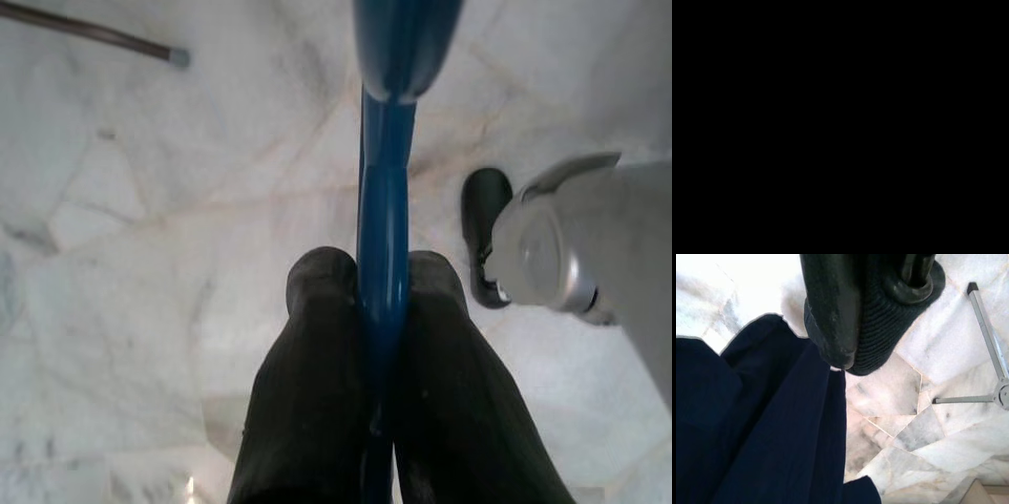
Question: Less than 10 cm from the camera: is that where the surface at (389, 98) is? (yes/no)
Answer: yes

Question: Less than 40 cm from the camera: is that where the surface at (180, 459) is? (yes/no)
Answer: no

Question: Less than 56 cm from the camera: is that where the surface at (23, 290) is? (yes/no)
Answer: no

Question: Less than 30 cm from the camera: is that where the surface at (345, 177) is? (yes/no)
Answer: no

